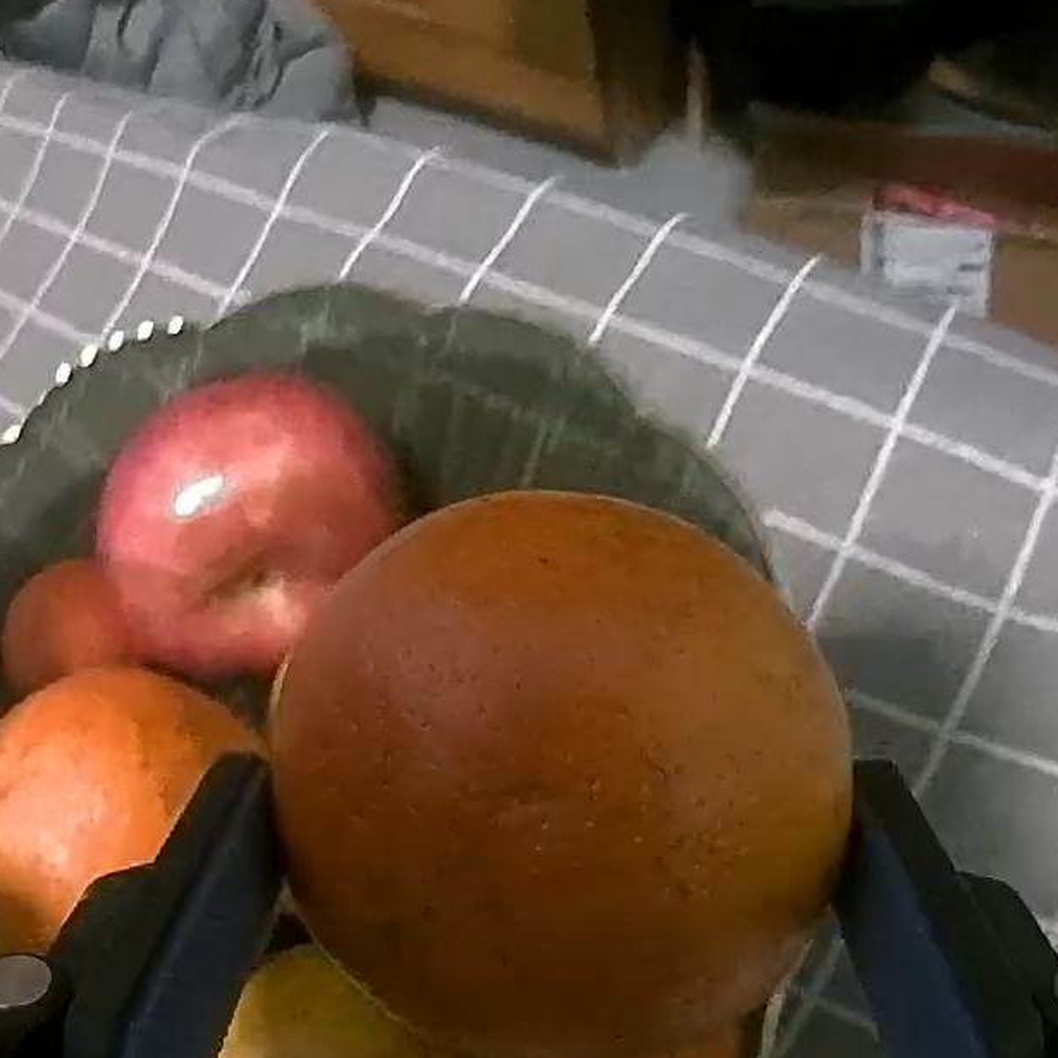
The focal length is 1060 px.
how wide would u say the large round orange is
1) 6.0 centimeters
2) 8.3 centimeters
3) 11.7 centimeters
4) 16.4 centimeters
1
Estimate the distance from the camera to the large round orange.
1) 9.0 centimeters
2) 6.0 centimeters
1
